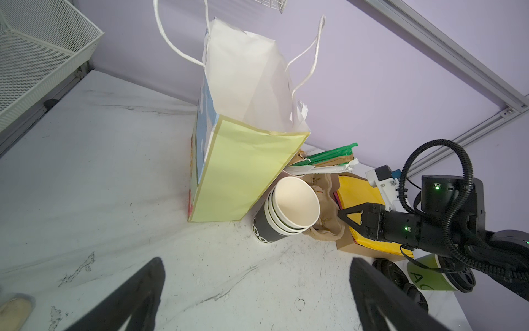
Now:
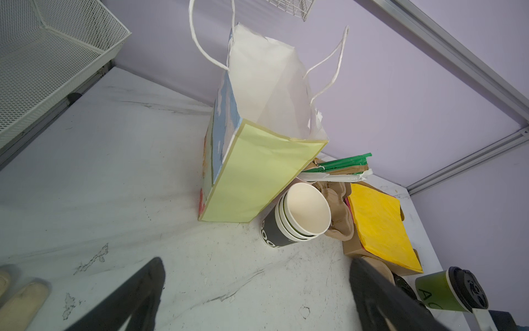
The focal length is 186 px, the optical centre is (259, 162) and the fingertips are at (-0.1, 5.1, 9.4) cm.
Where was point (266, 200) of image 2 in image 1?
[255, 196]
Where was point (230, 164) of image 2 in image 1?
[213, 162]
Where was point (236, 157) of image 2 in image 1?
[218, 154]
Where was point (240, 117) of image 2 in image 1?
[217, 114]
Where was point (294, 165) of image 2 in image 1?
[279, 159]
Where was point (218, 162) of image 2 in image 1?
[201, 161]
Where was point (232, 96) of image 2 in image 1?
[208, 93]
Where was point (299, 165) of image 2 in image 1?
[283, 158]
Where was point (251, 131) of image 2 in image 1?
[230, 127]
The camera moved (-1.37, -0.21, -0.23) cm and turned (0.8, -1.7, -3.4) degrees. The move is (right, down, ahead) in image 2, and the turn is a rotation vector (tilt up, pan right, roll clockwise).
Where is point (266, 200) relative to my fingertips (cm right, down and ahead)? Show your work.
In image 1: (255, 196)
Lens distortion: small
Corrected for the turn = (255, 196) rotated by (-0.8, 1.7, 3.4) degrees = (258, 199)
Disparity in x = 258 - 266 = -8 px, too small to triangulate
Depth: about 32.4 cm
Right of the camera: about 1.3 cm
Down from the camera: about 6.1 cm
From the fingertips = (right, down, depth) - fingertips = (1.3, 6.1, 32.4) - (-0.1, 5.1, 9.4) = (1.4, 1.0, 23.0) cm
If I closed now, would that point be between the fingertips? no
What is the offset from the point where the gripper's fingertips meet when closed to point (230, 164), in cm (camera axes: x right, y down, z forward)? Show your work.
In image 1: (213, 162)
Lens distortion: small
Corrected for the turn = (213, 162) rotated by (-0.8, 1.7, 3.4) degrees = (219, 162)
Disparity in x = 219 - 230 = -11 px
Pixels from centre = 219 - 259 = -40 px
Depth = (focal length * move right - pixels from centre * move ahead) / disparity = (186 * (-1.37) - (-40) * (-0.23)) / (-11) = (-254.82 - 9.2) / (-11) = -264.02 / (-11) = 24.0 cm
Right of the camera = (x - centre x) * depth / focal length = (230 - 259) * 24.0 / 186 = -3.7 cm
Down from the camera = (y - centre y) * depth / focal length = (164 - 162) * 24.0 / 186 = 0.3 cm
From the fingertips = (right, down, depth) - fingertips = (-3.7, 0.3, 24.0) - (-0.1, 5.1, 9.4) = (-3.6, -4.8, 14.6) cm
If I closed now, would that point be between the fingertips? no
